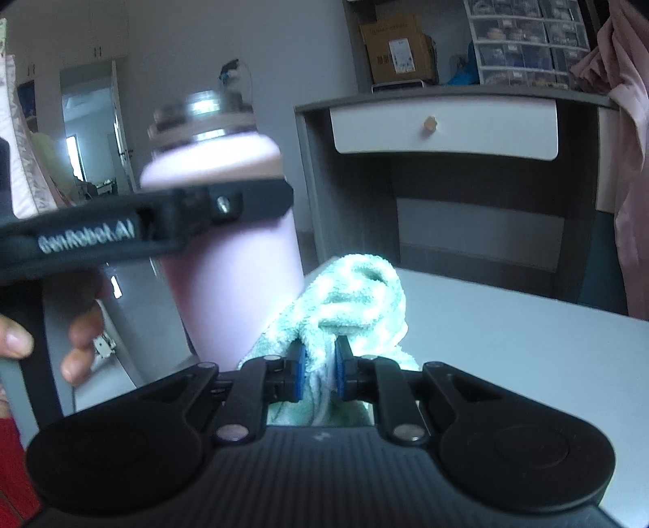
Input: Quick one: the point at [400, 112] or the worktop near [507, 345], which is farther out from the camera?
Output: The point at [400, 112], it's more distant.
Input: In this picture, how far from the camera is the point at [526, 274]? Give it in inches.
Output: Depth: 45.0 inches.
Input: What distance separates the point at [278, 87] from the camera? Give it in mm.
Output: That's 1587 millimeters.
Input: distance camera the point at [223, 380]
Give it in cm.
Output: 8.3 centimeters from the camera.
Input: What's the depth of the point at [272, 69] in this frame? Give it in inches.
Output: 61.0 inches.
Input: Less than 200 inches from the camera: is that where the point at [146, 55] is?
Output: Yes
